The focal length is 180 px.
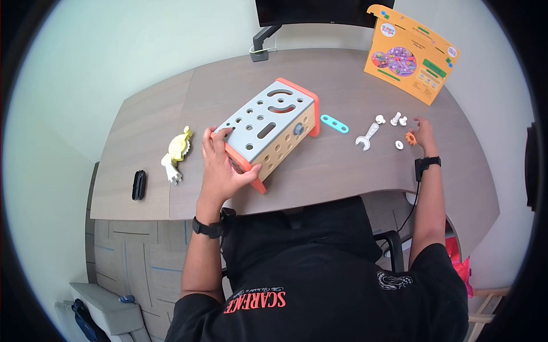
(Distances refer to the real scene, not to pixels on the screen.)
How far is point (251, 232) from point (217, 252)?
0.14 m

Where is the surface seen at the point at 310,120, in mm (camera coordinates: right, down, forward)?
(107, -126, 454)

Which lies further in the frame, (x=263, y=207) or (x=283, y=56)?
(x=283, y=56)

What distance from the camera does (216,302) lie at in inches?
10.93

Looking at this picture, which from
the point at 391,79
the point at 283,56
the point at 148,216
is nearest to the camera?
the point at 148,216

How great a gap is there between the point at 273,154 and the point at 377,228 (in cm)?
111.4

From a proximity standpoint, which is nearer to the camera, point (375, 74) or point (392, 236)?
point (392, 236)

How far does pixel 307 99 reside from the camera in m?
0.40

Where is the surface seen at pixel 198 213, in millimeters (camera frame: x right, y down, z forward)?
(-154, 99, 341)

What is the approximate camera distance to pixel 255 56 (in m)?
0.76

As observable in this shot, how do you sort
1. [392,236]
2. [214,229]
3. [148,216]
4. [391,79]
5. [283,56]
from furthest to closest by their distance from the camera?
[283,56] > [391,79] > [148,216] > [392,236] > [214,229]

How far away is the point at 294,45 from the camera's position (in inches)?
31.25

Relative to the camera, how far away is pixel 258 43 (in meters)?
0.70

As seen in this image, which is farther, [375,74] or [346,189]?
[375,74]

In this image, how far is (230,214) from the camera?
0.39 meters

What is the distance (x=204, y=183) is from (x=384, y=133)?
0.58 metres

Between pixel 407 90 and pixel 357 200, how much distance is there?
608mm

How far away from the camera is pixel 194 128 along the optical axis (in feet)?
1.94

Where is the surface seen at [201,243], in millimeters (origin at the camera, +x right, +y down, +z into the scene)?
(-146, 160, 321)

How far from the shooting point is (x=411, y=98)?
59.4cm

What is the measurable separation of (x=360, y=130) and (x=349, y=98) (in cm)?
15.7

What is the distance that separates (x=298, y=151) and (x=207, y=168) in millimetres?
270

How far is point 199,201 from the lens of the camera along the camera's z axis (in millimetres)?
345
